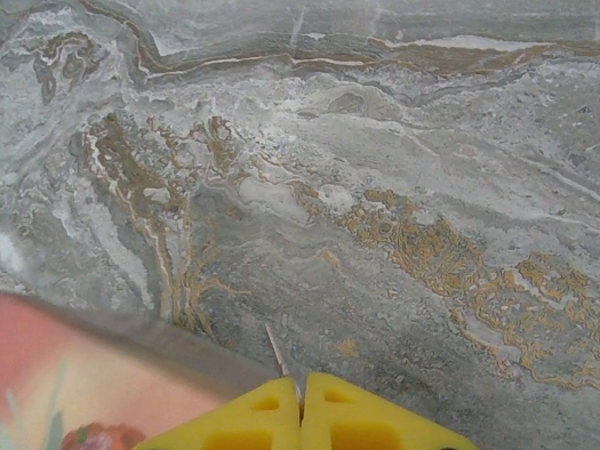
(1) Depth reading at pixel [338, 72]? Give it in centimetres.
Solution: 22 cm.
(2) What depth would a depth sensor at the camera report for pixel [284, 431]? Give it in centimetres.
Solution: 7 cm.
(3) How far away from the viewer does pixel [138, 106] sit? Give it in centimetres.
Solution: 25 cm.
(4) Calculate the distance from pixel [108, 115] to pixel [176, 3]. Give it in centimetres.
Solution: 8 cm.
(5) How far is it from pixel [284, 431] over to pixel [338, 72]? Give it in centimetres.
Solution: 19 cm.
